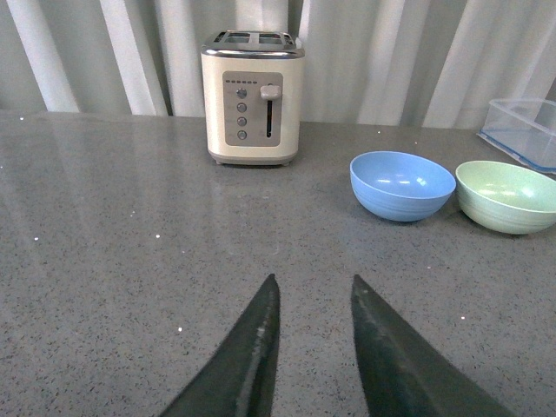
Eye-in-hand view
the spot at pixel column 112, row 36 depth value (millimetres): 691
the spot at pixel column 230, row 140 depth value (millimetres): 532
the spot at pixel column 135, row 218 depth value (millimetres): 441
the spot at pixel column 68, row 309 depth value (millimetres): 314
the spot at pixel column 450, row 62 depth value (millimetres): 707
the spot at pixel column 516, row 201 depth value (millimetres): 482
